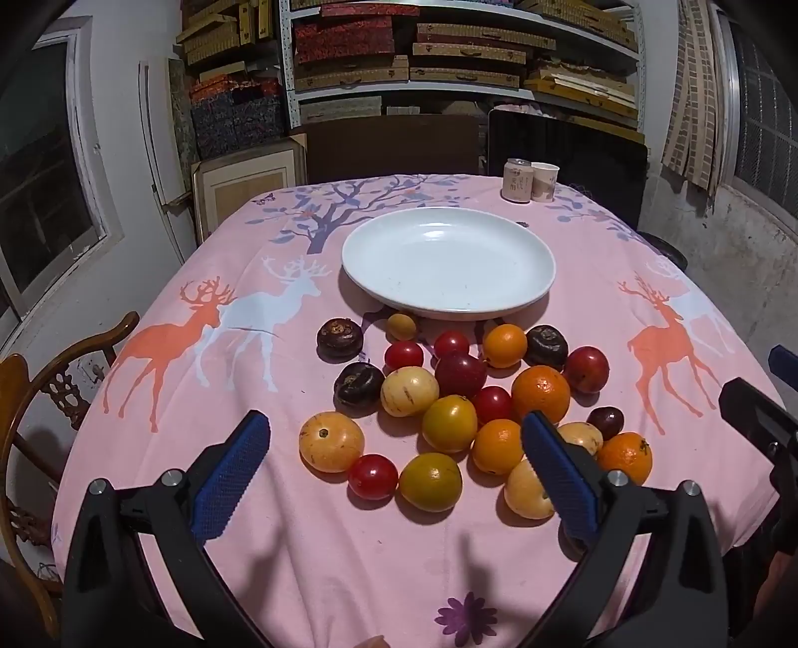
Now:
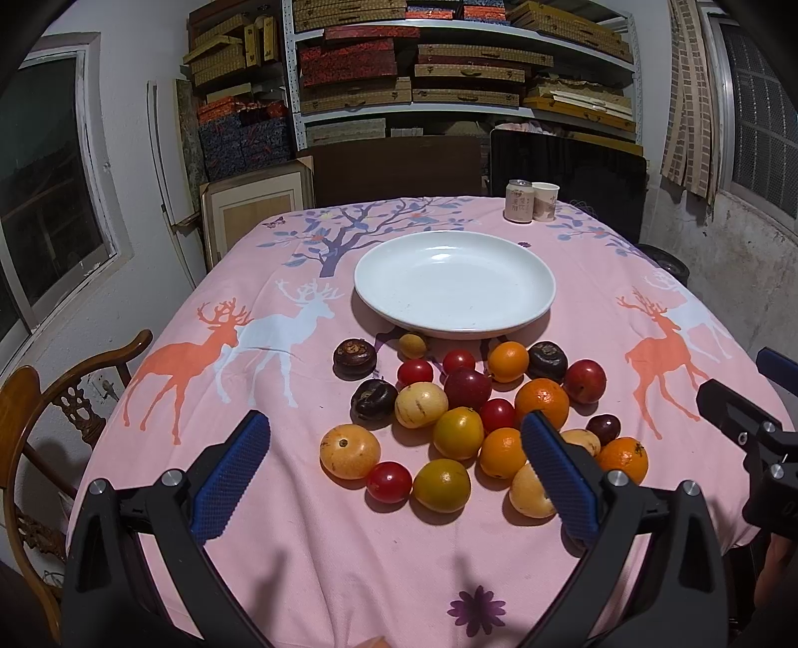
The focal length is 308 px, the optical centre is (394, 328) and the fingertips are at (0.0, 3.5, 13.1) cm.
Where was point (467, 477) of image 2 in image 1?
[458, 473]
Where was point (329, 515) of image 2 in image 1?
[308, 512]
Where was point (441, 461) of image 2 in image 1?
[430, 456]
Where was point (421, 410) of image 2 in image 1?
[409, 398]
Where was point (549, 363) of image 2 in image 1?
[548, 348]
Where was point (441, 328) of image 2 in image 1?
[434, 308]
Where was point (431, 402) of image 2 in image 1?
[420, 389]
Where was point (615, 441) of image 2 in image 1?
[619, 437]
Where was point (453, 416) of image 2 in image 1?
[444, 405]
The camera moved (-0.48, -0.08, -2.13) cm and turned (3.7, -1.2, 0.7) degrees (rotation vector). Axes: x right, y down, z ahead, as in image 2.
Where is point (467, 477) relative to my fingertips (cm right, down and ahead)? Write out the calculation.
In image 1: (458, 473)
Lens distortion: too large to triangulate
Estimated depth ≈ 17.7 cm
Right of the camera ≈ 4.7 cm
Down from the camera ≈ 9.6 cm
From the fingertips = (right, down, depth) - fingertips = (4.7, 9.6, 17.7) - (0.0, 3.5, 13.1) = (4.7, 6.1, 4.6) cm
Is that point where the fingertips would close? no
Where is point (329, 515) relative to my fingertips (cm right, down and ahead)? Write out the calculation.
In image 1: (308, 512)
Lens distortion: significant, but it mostly cancels in the depth
With the camera's turn undone = (308, 512) rotated by (-3.7, 1.2, -0.7) degrees = (314, 540)
Shift in y = 540 - 515 = 25 px
Pixels from centre = 540 - 328 = 212 px
Depth = (focal length × move down - pixels from centre × move ahead) / shift = (308 × (-0.08) - 212 × (-2.13)) / 25 = (-24.64 - (-451.56)) / 25 = 426.92 / 25 = 17.1 cm
Right of the camera ≈ -4.3 cm
Down from the camera ≈ 12.2 cm
From the fingertips = (right, down, depth) - fingertips = (-4.3, 12.2, 17.1) - (0.0, 3.5, 13.1) = (-4.3, 8.7, 4.0) cm
Is that point where the fingertips would close? no
